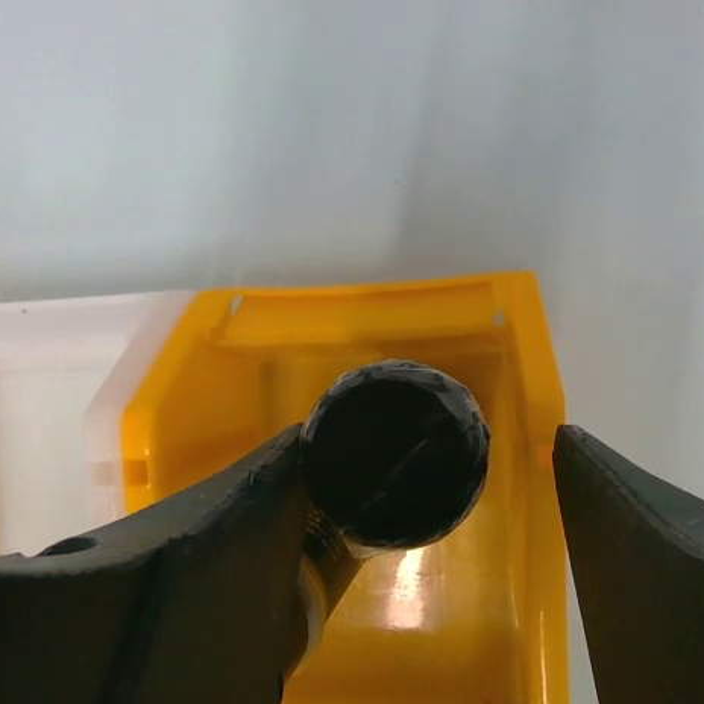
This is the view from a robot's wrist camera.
Operator: Work out how far the gripper fingertips are from the orange bin @ [446, 636].
(A) 12.6 centimetres
(B) 50.5 centimetres
(C) 25.3 centimetres
(D) 101.0 centimetres
Robot: A
